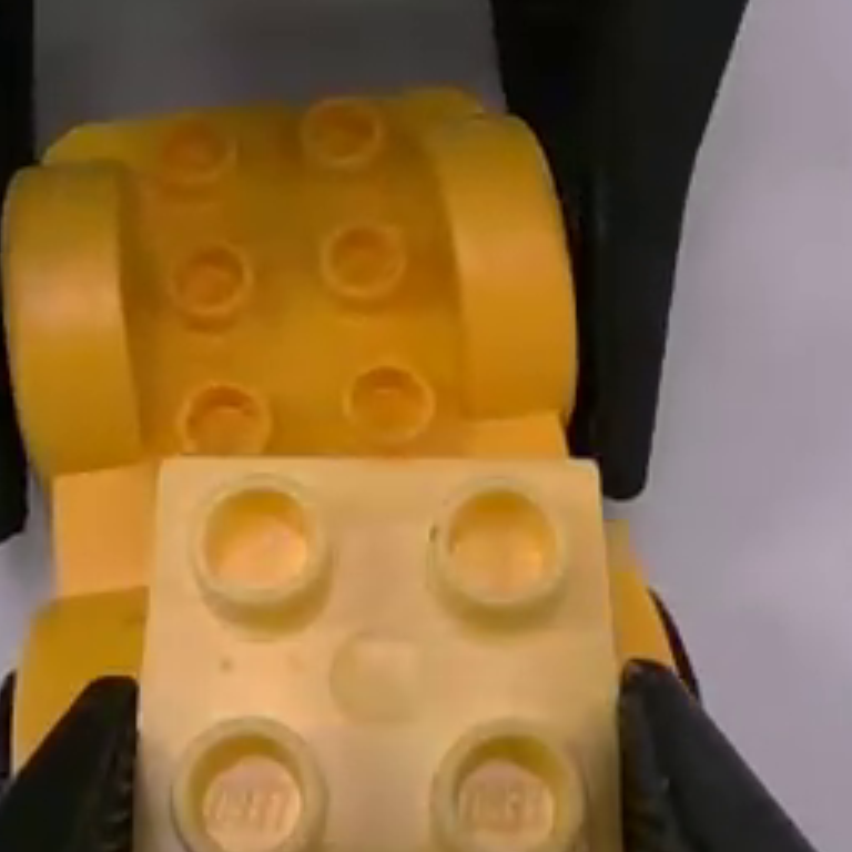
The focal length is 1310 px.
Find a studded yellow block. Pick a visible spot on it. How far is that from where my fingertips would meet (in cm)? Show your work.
Where the fingertips would meet: at (376, 747), depth ≈ 9.5 cm
Studded yellow block: at (381, 793), depth ≈ 8.5 cm
Ahead = object depth - fingertip depth = 8.5 - 9.5 = -1.0 cm
Right of the fingertips ≈ 0.0 cm
Down from the fingertips ≈ -0.1 cm
Distance = √(ahead² + right² + down²) = √((-1.0)² + 0.0² + (-0.1)²) = 1.0 cm
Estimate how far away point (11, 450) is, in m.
0.130
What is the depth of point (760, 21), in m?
0.184
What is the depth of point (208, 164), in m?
0.134
